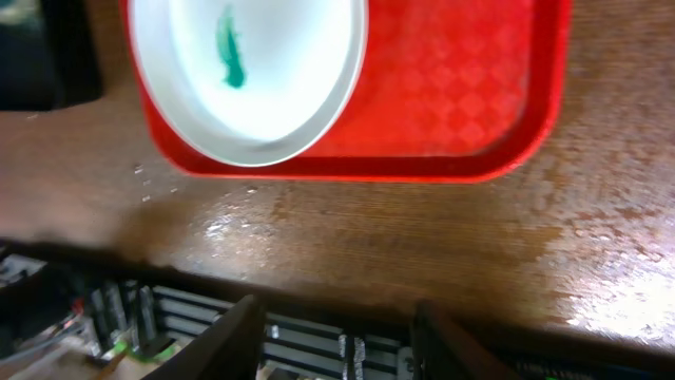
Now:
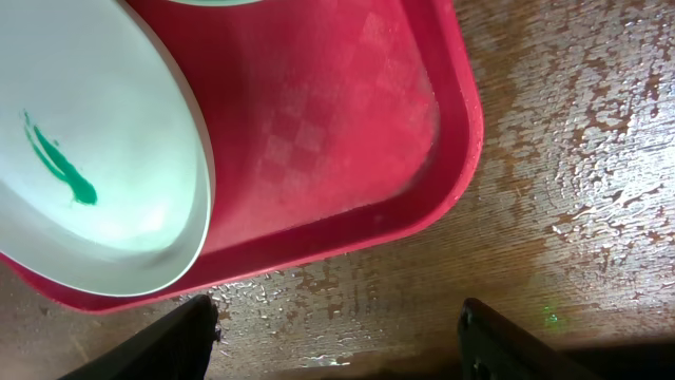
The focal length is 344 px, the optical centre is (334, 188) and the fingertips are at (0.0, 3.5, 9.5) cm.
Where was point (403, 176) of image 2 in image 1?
[480, 143]
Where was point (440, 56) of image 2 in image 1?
[544, 65]
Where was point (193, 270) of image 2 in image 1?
[287, 163]
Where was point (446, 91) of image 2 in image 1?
[537, 92]
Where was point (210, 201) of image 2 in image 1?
[336, 115]
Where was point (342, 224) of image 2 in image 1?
[420, 163]
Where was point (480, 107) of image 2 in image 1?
[556, 112]
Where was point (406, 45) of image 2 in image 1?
[522, 51]
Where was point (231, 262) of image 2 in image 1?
[315, 167]
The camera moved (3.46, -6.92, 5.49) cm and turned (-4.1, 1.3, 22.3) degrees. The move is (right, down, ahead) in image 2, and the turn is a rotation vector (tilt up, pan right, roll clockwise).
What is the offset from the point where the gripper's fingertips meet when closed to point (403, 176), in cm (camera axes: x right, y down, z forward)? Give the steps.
Match in image 1: (480, 143)
Lens distortion: small
Corrected for the turn = (480, 143) rotated by (4.1, -1.3, -22.3) degrees = (441, 67)
Shift in y = 67 - 176 = -109 px
Pixels from centre = 67 - 188 = -121 px
Depth = (focal length × move down - pixels from centre × move ahead) / shift = (344 × (-6.92) - (-121) × 5.49) / (-109) = (-2380.48 - (-664.29)) / (-109) = -1716.19 / (-109) = 15.7 cm
Right of the camera = (x - centre x) × depth / focal length = (403 - 334) × 15.7 / 344 = 3.1 cm
Down from the camera = (y - centre y) × depth / focal length = (176 - 188) × 15.7 / 344 = -0.5 cm
From the fingertips = (right, down, depth) - fingertips = (3.1, -0.5, 15.7) - (0.0, 3.5, 9.5) = (3.1, -4.0, 6.2) cm
Between the fingers? no
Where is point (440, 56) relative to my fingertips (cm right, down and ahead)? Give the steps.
Match in image 1: (544, 65)
Lens distortion: small
Corrected for the turn = (544, 65) rotated by (4.1, -1.3, -22.3) degrees = (473, -33)
Shift in y = -33 - 56 = -89 px
Pixels from centre = -33 - 188 = -221 px
Depth = (focal length × move down - pixels from centre × move ahead) / shift = (344 × (-6.92) - (-221) × 5.49) / (-89) = (-2380.48 - (-1213.29)) / (-89) = -1167.19 / (-89) = 13.1 cm
Right of the camera = (x - centre x) × depth / focal length = (440 - 334) × 13.1 / 344 = 4.0 cm
Down from the camera = (y - centre y) × depth / focal length = (56 - 188) × 13.1 / 344 = -5.0 cm
From the fingertips = (right, down, depth) - fingertips = (4.0, -5.0, 13.1) - (0.0, 3.5, 9.5) = (4.0, -8.5, 3.6) cm
Between the fingers? no
